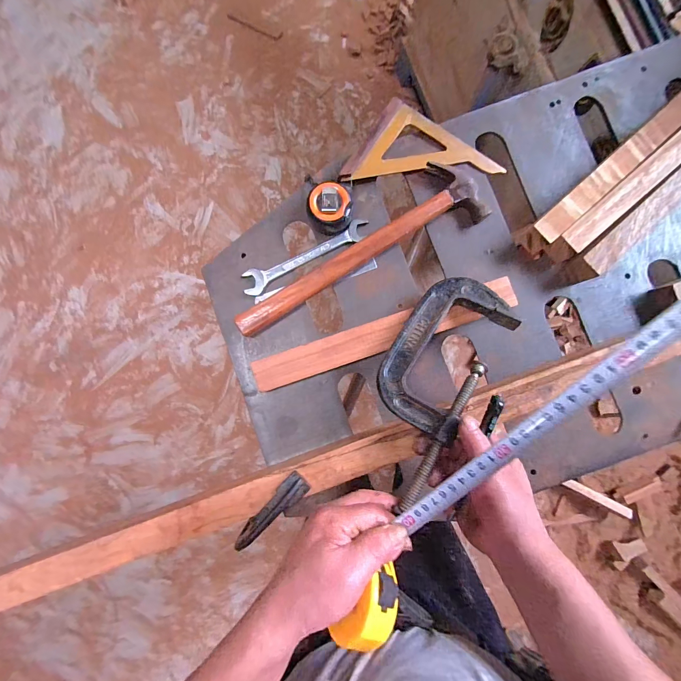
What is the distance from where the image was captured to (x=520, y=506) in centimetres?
27.9

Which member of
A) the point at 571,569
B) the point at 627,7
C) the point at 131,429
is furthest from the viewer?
the point at 131,429

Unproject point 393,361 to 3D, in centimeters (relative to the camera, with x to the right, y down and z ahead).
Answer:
(6.2, 2.4, 37.5)

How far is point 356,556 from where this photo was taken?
0.795 feet

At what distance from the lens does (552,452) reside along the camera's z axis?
1.359 ft

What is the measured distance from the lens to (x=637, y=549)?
1.062m

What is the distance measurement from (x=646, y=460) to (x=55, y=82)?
2581 mm

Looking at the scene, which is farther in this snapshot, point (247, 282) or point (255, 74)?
point (255, 74)

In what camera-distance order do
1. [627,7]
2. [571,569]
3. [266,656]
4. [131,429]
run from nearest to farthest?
[266,656], [571,569], [627,7], [131,429]

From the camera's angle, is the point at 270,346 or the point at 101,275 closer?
the point at 270,346

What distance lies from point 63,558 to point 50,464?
118.7 cm

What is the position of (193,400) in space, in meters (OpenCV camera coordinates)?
(-0.552, 0.225, 1.204)

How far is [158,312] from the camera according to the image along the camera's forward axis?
4.074 ft

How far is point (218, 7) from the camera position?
128.8 cm

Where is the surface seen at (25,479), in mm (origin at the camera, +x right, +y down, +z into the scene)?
(-1220, 539, 1240)

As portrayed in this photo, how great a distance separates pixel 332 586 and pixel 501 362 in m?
0.332

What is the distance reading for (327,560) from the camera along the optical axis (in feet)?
0.786

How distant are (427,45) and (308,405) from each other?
4.251 ft

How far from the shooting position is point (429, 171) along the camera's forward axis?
0.432 m

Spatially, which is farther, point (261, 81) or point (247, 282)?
point (261, 81)

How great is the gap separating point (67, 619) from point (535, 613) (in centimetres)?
179.4

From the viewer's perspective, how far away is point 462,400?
0.347m

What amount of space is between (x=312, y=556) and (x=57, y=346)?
149.0 centimetres
